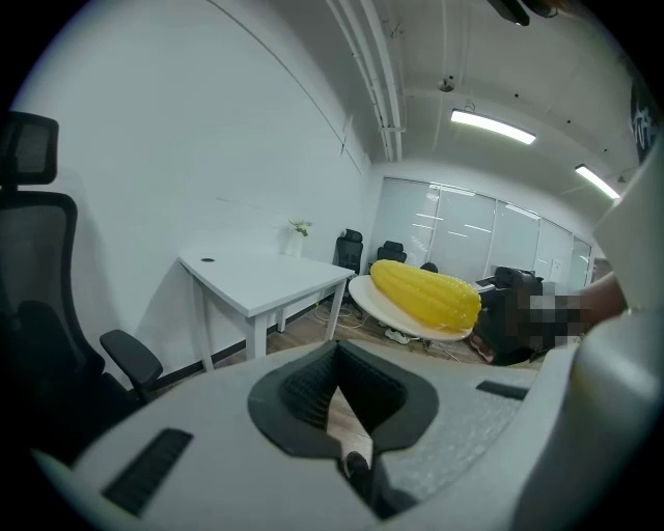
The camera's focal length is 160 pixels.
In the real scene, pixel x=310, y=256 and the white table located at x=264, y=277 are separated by 1.15 m, point to point.
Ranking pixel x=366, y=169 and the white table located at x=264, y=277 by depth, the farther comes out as pixel x=366, y=169.
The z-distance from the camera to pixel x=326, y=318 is 2.04 m.
